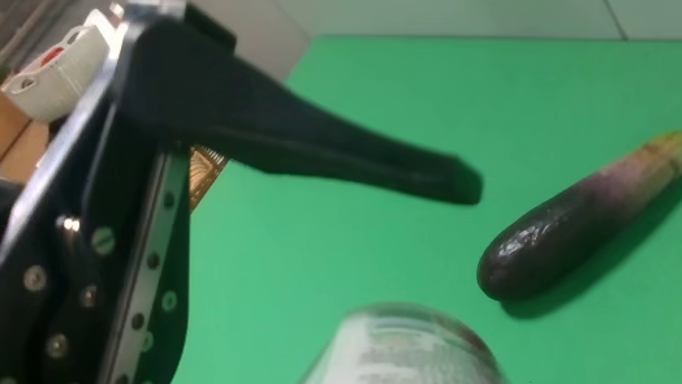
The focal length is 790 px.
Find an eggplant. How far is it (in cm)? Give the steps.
Location: (562, 231)
Opposite edges: (580, 181), (617, 233)
Apparent size = √((617 − 580)² + (233 − 181)²) = 64 px
Actual size ≈ 3.9 cm
Depth = focal length × actual size ÷ apparent size = 790 × 3.9 ÷ 64 = 48.1 cm
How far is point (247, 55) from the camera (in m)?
1.028
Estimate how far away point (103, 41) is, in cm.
156.9
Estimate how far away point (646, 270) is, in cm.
49.3
